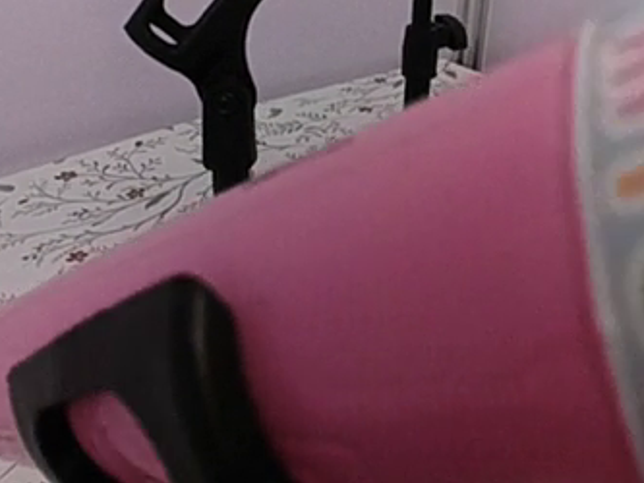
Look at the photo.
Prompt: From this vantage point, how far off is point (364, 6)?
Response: 71.2 centimeters

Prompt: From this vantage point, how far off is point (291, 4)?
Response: 65.5 centimeters

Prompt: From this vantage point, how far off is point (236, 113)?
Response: 25.6 centimeters

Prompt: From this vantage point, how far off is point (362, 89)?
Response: 70.4 centimeters

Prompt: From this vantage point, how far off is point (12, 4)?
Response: 48.8 centimeters

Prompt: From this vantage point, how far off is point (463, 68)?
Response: 77.0 centimeters

